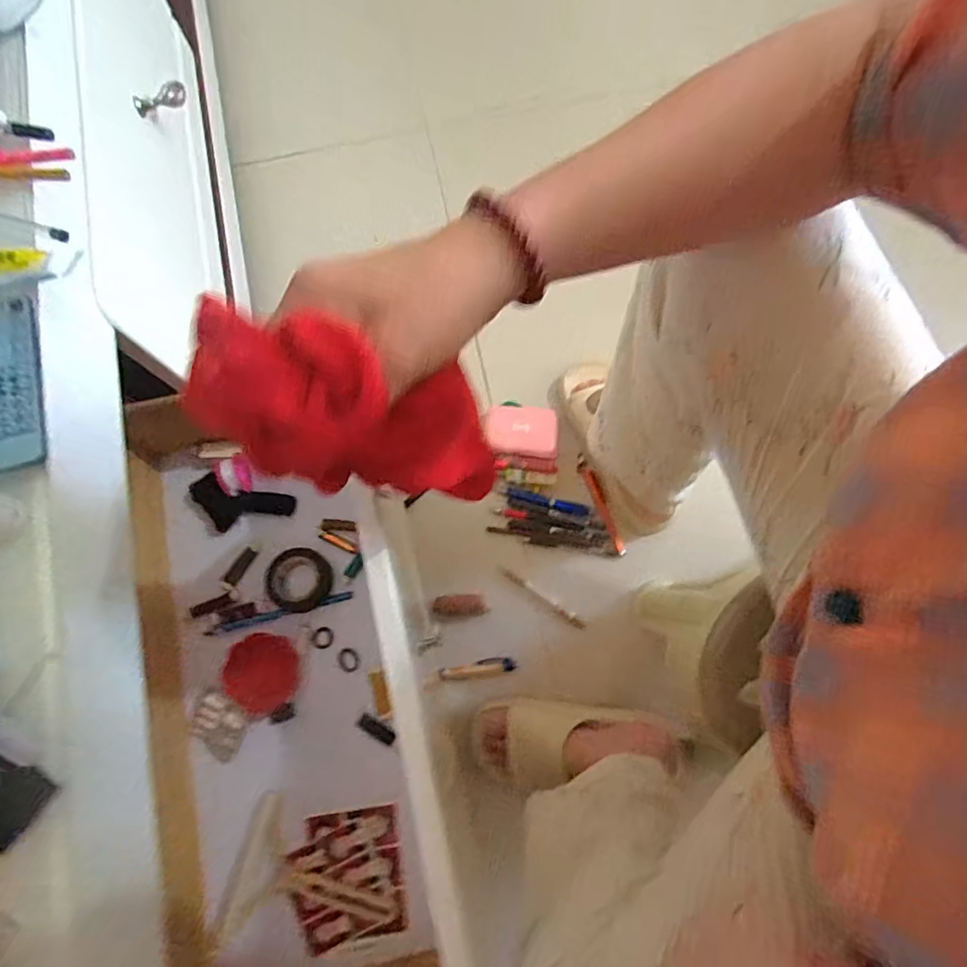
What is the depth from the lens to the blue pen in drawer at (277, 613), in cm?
54.3
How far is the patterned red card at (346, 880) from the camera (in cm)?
48.9
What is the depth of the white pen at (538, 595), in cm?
71.6
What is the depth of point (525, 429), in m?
0.74
